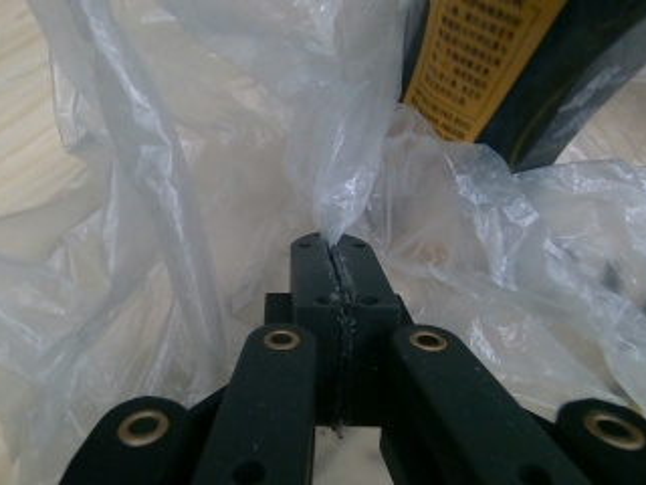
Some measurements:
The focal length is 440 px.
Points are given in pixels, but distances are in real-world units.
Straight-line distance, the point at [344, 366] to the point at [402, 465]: 19 millimeters.
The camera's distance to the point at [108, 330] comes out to 122 millimeters.
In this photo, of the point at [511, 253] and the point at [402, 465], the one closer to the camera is the point at [402, 465].
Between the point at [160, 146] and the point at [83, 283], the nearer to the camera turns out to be the point at [83, 283].
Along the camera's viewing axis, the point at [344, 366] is 81 millimeters out.
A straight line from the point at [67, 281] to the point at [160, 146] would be 61 millimeters long.
